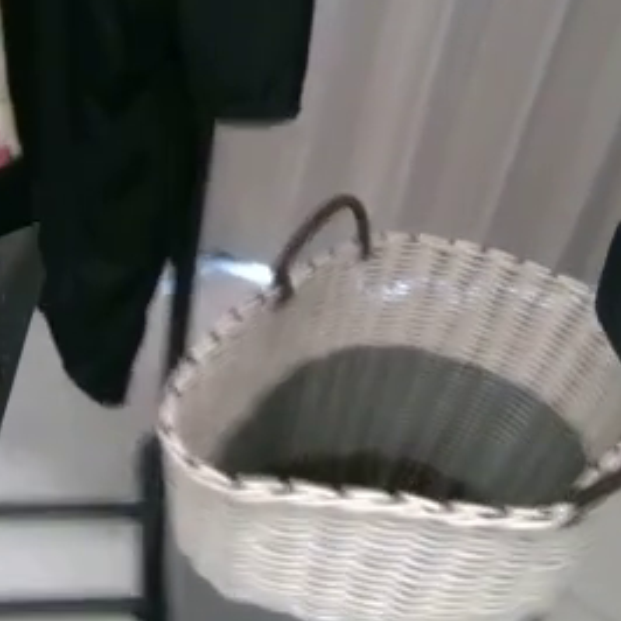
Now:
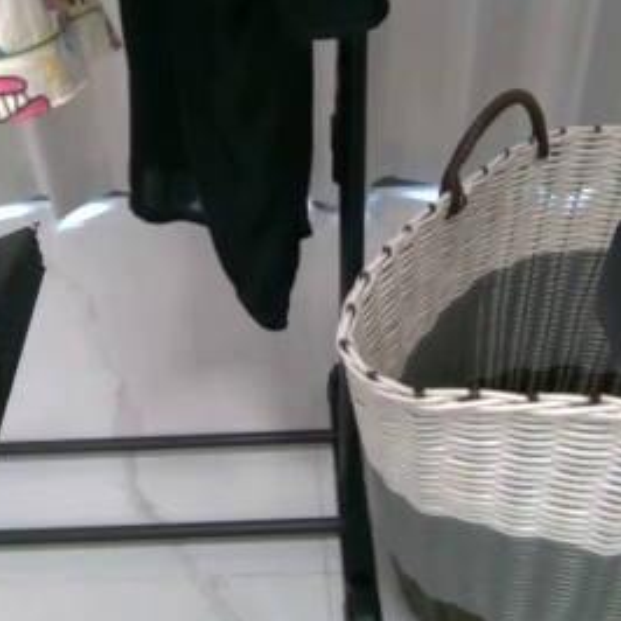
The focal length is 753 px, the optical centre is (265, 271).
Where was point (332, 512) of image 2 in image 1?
[134, 592]
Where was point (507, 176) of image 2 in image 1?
[333, 273]
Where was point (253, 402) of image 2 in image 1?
[59, 473]
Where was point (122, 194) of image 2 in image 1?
out of view
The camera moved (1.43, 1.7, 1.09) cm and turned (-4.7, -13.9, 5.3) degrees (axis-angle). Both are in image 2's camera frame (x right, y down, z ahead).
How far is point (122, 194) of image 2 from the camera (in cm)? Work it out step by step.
Same point in image 1: out of view, so can't triangulate
Depth by eye ≈ 145.4 cm
